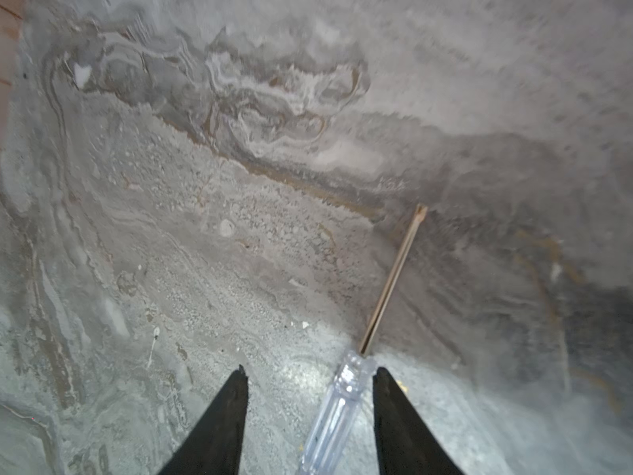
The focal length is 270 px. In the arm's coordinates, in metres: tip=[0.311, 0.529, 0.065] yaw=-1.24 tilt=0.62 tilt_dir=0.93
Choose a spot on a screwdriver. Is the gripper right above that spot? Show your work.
Screwdriver: at (327, 439)
Spot straight below the gripper: (335, 341)
Gap right in the picture ≈ -0.005 m
Gap up in the picture ≈ -0.048 m
Picture right, in the arm's axes = (cos(yaw), sin(yaw)) = (cos(-1.24), sin(-1.24)) = (0.325, -0.946)
Picture up, in the arm's axes = (-sin(yaw), cos(yaw)) = (0.946, 0.325)
Move = gap right × picture right + gap up × picture up = -0.005 × (0.325, -0.946) + (-0.048) × (0.946, 0.325) = (-0.047, -0.011) m
New position = tip + move = (0.311, 0.529) + (-0.047, -0.011) = (0.264, 0.518) m
Length of the move = √((-0.047)² + (-0.011)²) = 0.048 m
Lined up (within 0.02 m)? 0.048 ≥ 0.02, so no
